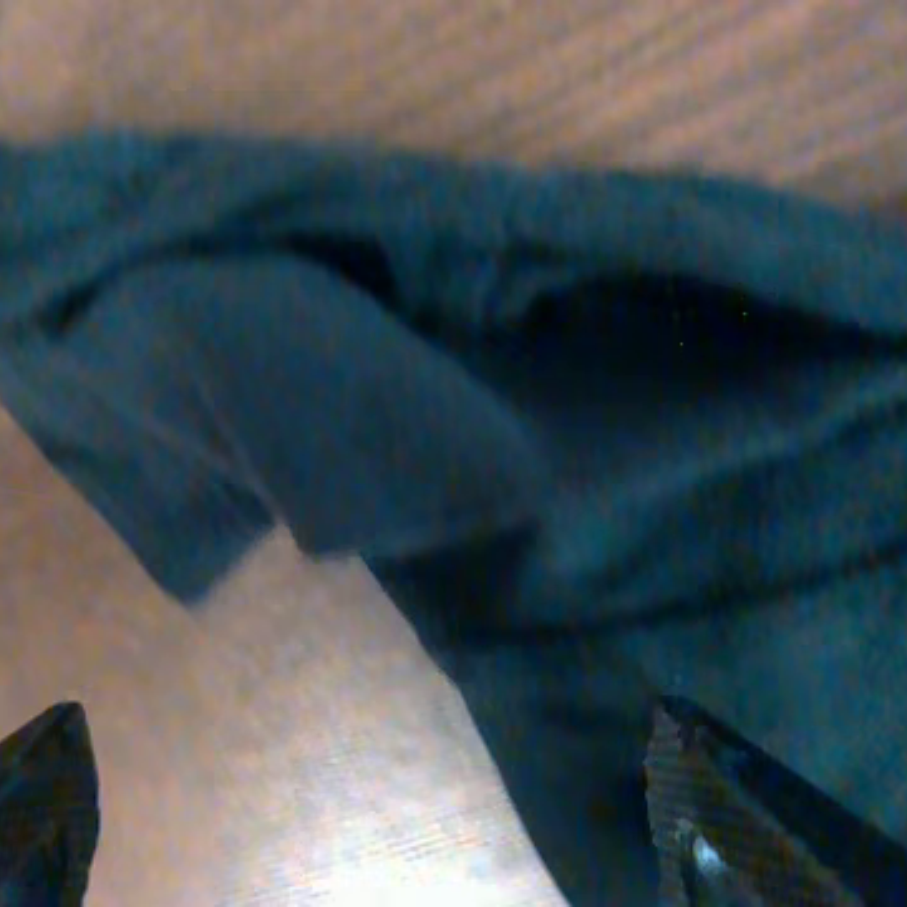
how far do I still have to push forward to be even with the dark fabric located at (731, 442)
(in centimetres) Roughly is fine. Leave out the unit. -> 4
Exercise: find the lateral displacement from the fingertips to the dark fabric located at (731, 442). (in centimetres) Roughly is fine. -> 5 right
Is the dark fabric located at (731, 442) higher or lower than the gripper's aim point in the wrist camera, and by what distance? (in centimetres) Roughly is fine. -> 2 up
